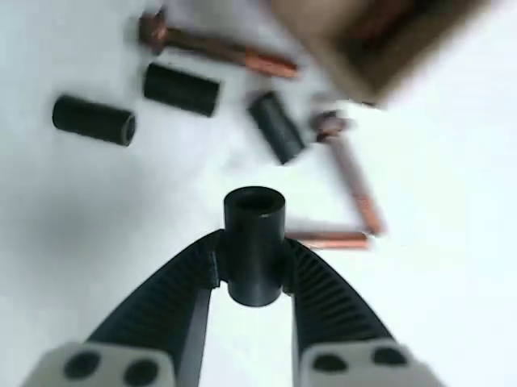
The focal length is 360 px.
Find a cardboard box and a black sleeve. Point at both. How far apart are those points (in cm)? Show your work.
Cardboard box: at (380, 41), depth ~ 16.1 cm
Black sleeve: at (254, 242), depth ~ 12.0 cm
Difference across the image ~ 9.9 cm
Depth difference = 16.1 - 12.0 = 4.1 cm
Total distance = sqrt(difference across the image**2 + depth difference**2) = sqrt(9.9**2 + 4.1**2) = 10.7 cm
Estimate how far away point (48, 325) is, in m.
0.229
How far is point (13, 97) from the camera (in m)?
0.181
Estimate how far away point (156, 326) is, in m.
0.089
